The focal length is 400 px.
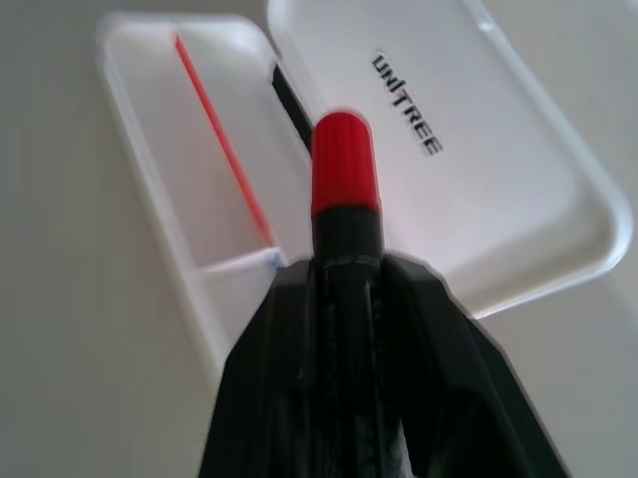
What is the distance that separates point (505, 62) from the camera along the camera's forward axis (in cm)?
15.6

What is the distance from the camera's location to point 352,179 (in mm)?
101

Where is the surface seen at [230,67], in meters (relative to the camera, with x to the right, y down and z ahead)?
(-0.050, -0.104, 0.241)

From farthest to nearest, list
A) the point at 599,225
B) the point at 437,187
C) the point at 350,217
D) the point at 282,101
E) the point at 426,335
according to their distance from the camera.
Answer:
the point at 282,101, the point at 437,187, the point at 599,225, the point at 350,217, the point at 426,335

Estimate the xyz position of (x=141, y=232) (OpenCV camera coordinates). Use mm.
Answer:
(-82, -2, 188)

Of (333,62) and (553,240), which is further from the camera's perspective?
(333,62)

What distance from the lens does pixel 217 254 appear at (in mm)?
192

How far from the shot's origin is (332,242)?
0.091 m

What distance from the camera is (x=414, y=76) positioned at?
0.187 meters

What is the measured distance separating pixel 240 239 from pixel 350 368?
0.133 metres

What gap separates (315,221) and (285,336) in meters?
0.041

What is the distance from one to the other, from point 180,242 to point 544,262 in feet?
0.555

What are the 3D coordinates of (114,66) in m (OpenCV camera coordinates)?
(-0.113, -0.097, 0.223)

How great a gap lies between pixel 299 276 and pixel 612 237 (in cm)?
14.6

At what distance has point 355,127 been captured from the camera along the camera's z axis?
11.0 cm

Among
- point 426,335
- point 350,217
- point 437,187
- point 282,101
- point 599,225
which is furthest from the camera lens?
point 282,101

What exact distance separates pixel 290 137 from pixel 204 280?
0.330 feet

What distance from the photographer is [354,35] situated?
0.690ft

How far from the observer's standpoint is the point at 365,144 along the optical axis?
0.109 meters

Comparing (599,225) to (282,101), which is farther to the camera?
(282,101)

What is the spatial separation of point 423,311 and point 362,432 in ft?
0.075

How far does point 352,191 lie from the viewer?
3.88 inches

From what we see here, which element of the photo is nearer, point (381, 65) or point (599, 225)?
point (599, 225)
